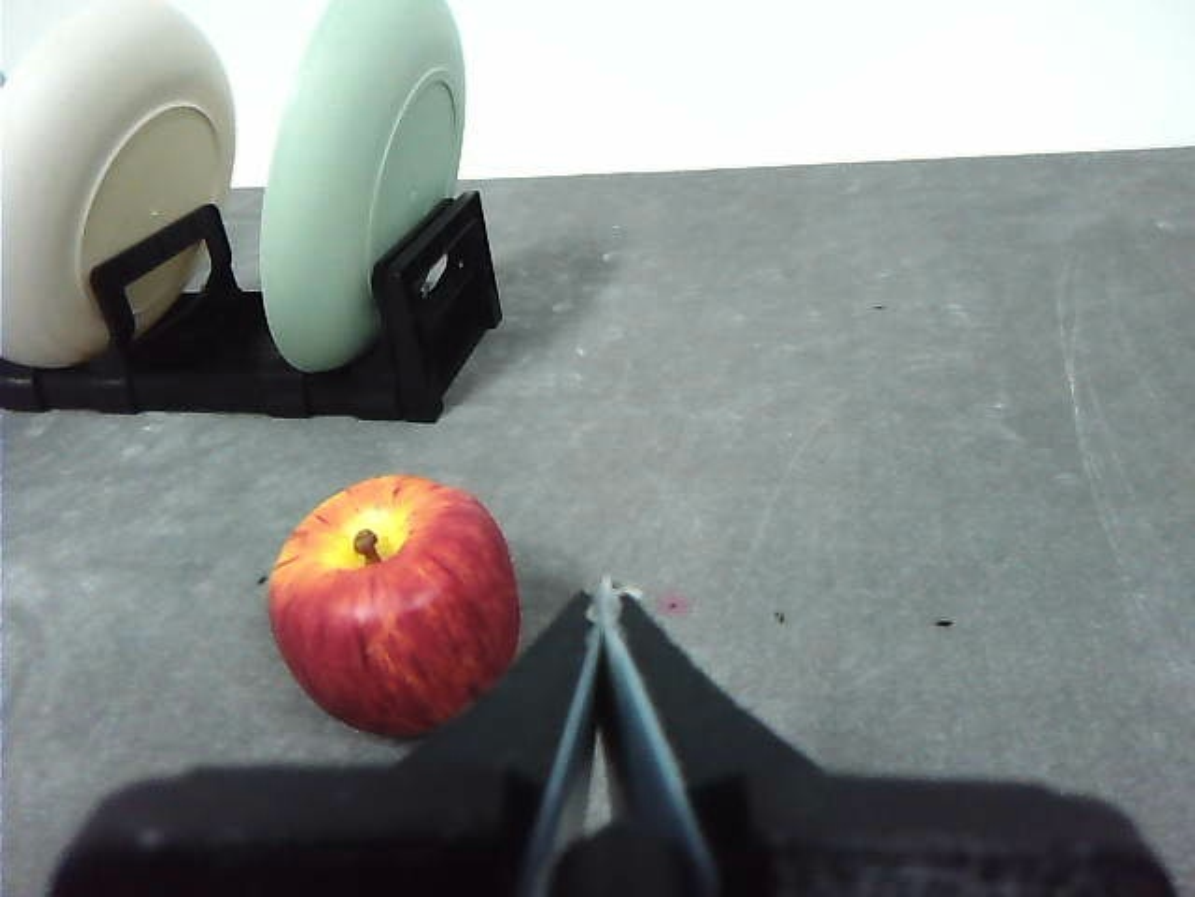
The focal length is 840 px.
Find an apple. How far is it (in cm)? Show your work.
Position in the image: (396, 602)
Edge pixels: (290, 668), (505, 539)
Size in the image = √((505 − 290)² + (668 − 539)²) = 251 px
Actual size ≈ 6.7 cm
Distance = focal length × actual size / size in the image = 840 × 6.7 / 251 = 22.4 cm
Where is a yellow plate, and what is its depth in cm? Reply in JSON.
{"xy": [103, 178], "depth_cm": 38.5}
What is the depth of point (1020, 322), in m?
0.442
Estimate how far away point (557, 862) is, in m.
0.080
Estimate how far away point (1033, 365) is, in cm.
40.4
